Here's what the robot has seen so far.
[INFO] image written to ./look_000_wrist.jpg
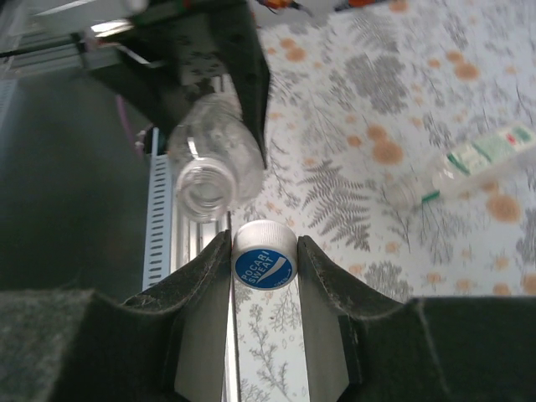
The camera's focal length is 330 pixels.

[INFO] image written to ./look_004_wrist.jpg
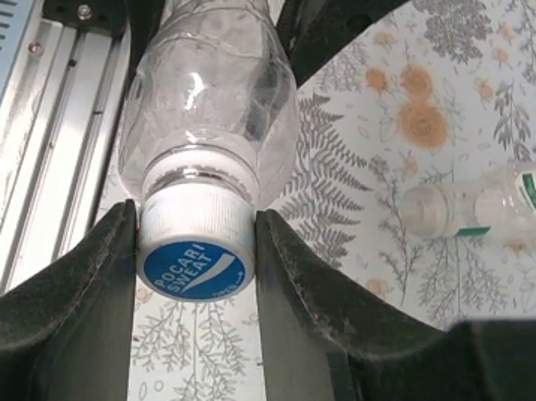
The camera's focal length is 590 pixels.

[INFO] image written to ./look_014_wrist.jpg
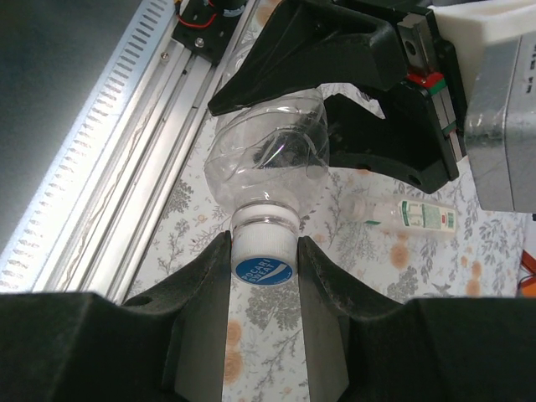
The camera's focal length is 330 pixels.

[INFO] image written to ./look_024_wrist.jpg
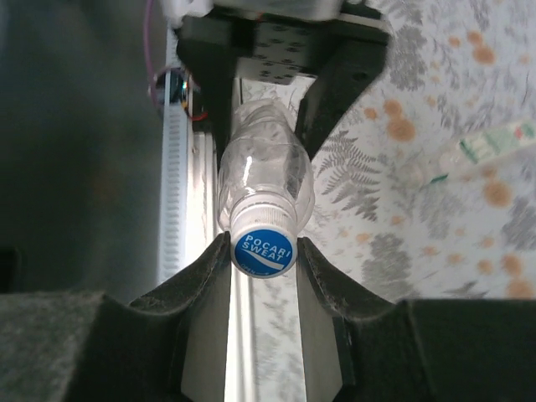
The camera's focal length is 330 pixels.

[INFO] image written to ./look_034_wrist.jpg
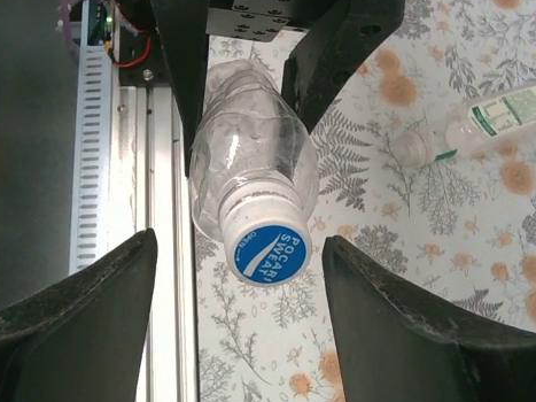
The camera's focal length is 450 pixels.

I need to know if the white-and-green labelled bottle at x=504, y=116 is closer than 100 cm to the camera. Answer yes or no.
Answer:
Yes
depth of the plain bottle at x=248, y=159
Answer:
The camera is 17.7 cm from the plain bottle at x=248, y=159.
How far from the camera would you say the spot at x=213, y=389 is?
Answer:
The spot at x=213, y=389 sits about 44.8 cm away.
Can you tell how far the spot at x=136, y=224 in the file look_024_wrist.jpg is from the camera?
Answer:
It's about 49.5 cm away.
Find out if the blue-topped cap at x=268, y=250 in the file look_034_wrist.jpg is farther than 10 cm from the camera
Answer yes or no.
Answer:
Yes
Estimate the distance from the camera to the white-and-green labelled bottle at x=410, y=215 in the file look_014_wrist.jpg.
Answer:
49.6 cm.
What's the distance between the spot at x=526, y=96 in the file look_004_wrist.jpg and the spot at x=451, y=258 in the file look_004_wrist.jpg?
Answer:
approx 18.4 cm
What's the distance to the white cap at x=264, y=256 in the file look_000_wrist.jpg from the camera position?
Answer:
The camera is 13.3 cm from the white cap at x=264, y=256 in the file look_000_wrist.jpg.
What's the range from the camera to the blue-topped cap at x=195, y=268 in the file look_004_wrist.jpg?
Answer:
About 13.8 cm from the camera.
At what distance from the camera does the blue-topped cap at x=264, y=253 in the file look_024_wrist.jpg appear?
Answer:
It's 13.9 cm away.
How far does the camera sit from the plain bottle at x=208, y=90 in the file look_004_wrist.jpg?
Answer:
About 16.3 cm from the camera.
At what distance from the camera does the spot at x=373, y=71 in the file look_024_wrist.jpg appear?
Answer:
14.9 cm from the camera.
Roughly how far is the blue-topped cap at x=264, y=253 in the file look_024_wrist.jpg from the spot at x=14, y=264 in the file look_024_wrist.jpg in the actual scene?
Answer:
~49.8 cm
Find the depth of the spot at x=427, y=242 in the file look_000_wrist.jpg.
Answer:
I'd say 43.9 cm.
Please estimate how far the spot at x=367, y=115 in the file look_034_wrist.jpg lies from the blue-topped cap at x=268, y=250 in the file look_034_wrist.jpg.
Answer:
Looks like 43.3 cm.
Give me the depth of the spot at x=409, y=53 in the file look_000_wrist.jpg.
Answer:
Roughly 60.3 cm.
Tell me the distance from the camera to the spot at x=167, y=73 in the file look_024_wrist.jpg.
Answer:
58.0 cm from the camera.
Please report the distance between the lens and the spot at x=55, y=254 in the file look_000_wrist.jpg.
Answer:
51.5 cm from the camera.
